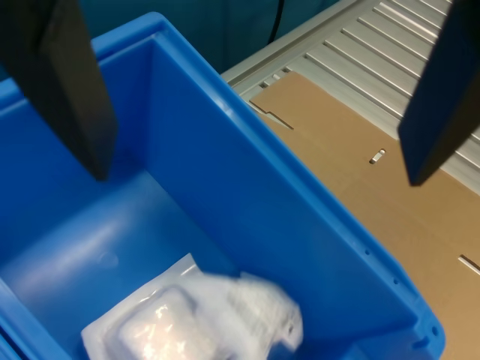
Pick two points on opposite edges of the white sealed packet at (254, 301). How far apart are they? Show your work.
Actual size ≈ 4.3 cm
Endpoints: (221, 331), (274, 285)
Size in pixels = √((274 − 221)² + (331 − 285)²) = 70 px
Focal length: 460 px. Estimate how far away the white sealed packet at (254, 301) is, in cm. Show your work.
Distance from the camera = focal length × actual size ÷ size in pixels = 460 × 4.3 ÷ 70 = 28.3 cm
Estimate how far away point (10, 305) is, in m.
0.174
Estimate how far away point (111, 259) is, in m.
0.302
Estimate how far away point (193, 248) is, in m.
0.325
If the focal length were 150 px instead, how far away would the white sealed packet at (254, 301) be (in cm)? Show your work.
Distance from the camera = focal length × actual size ÷ size in pixels = 150 × 4.3 ÷ 70 = 9.2 cm
